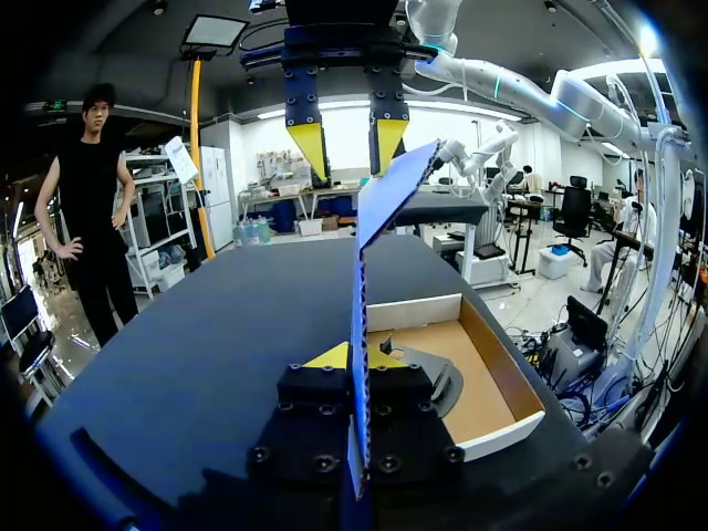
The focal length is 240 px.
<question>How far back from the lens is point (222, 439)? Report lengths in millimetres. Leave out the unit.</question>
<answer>136</answer>
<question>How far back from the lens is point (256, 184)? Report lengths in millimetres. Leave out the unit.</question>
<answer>4576</answer>
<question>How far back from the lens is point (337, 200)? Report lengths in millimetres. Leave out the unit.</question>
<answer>4438</answer>
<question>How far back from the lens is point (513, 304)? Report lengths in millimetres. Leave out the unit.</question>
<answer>1534</answer>
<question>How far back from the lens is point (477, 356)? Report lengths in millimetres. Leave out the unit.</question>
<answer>219</answer>
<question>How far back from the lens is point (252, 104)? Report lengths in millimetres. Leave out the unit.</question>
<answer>3722</answer>
